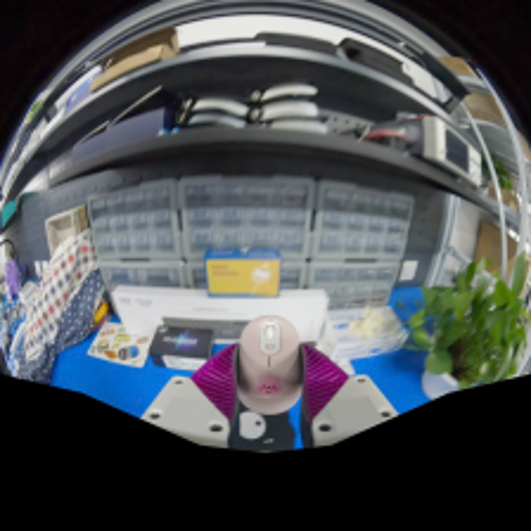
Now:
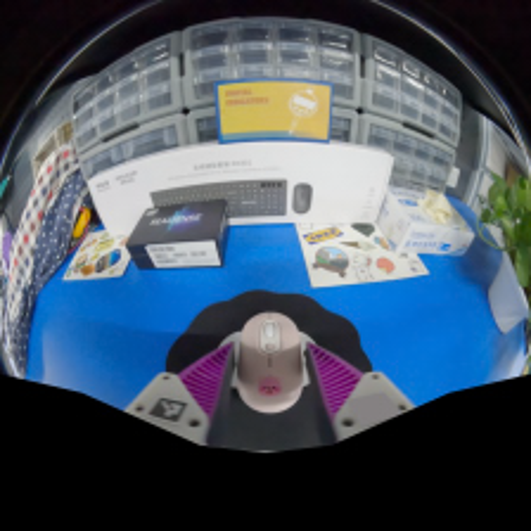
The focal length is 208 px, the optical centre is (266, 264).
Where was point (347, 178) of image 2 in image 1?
[292, 317]
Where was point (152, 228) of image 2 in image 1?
[165, 344]
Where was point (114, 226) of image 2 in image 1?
[131, 327]
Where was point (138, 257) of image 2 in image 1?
[155, 359]
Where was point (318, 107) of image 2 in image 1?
[271, 276]
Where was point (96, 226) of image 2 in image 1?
[111, 317]
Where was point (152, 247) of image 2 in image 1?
[166, 357]
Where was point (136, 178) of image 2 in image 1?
[151, 305]
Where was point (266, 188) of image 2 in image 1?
[238, 325]
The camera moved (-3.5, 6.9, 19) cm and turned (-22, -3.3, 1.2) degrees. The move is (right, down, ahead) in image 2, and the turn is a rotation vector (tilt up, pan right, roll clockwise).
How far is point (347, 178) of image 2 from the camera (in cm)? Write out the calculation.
In image 1: (292, 317)
Lens distortion: too large to triangulate
Estimated depth ≈ 28.2 cm
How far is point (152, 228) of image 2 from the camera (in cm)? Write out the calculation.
In image 1: (165, 344)
Lens distortion: too large to triangulate
Estimated depth ≈ 26.8 cm
